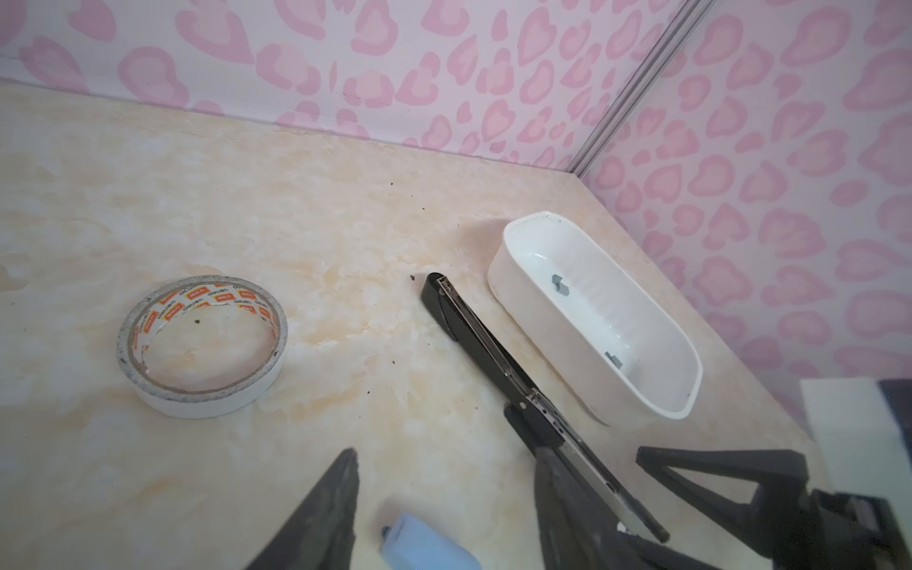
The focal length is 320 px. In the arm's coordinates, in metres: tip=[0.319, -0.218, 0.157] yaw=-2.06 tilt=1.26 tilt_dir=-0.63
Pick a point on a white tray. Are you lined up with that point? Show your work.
White tray: pixel (638, 398)
Going straight down, the gripper lands at: (342, 544)
Gap right in the image ≈ 0.222 m
Gap up in the image ≈ 0.096 m
Image right, in the arm's axes = (cos(yaw), sin(yaw)) = (cos(-2.06), sin(-2.06)) = (-0.470, -0.883)
Image up, in the arm's axes = (-sin(yaw), cos(yaw)) = (0.883, -0.470)
Move = gap right × image right + gap up × image up = 0.222 × (-0.470, -0.883) + 0.096 × (0.883, -0.470) = (-0.020, -0.241) m
New position = tip + move = (0.319, -0.218) + (-0.020, -0.241) = (0.299, -0.459) m
Distance to move = √((-0.020)² + (-0.241)²) = 0.242 m
Lined up (within 0.02 m)? 0.242 ≥ 0.02, so no
